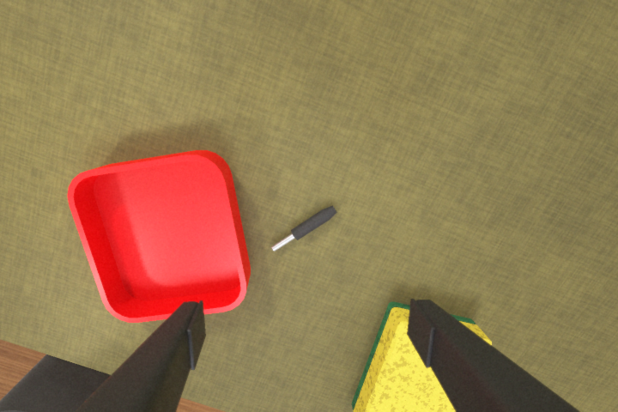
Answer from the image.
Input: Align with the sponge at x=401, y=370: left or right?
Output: right
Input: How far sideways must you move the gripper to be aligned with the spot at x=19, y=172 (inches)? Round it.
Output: left: 7 in
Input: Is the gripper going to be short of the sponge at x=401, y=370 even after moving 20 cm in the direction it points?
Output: no
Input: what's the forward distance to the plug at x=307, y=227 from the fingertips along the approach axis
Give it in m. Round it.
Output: 0.09 m
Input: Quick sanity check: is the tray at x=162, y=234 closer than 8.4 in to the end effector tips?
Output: yes
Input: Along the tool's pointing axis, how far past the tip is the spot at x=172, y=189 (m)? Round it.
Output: 0.10 m
